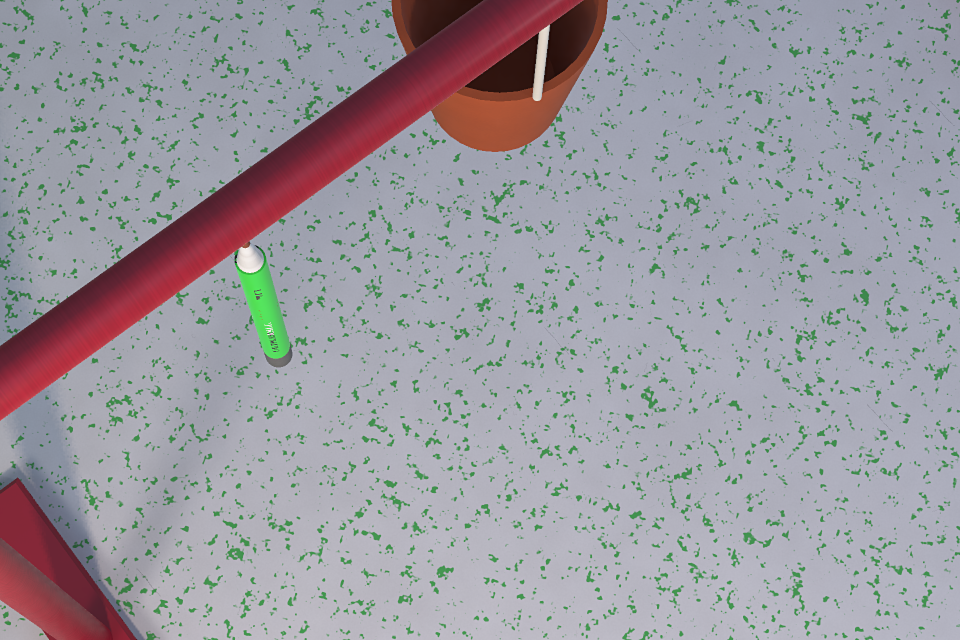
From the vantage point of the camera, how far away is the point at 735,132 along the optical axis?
1070 millimetres

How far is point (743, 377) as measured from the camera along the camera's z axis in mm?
1040

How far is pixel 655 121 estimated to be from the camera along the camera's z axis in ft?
3.512

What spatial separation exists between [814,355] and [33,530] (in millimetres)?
358

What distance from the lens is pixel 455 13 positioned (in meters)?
0.807

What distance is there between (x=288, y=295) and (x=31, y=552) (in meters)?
0.163

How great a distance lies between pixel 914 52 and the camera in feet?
3.546

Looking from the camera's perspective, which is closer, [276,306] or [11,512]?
[276,306]

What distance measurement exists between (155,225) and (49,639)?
195 millimetres

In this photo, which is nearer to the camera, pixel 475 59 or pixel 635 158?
pixel 475 59

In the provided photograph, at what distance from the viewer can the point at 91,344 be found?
620mm

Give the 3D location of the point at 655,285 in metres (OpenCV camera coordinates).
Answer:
(0.080, -0.016, 1.050)

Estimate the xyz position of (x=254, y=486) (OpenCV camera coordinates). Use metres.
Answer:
(-0.101, 0.074, 1.025)

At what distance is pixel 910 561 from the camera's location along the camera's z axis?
1020 mm

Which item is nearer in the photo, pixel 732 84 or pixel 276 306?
pixel 276 306

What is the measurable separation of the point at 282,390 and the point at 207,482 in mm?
53

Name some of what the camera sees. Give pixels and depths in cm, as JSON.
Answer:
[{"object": "pen", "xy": [263, 304], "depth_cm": 70.9}]

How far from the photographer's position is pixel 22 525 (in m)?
1.007
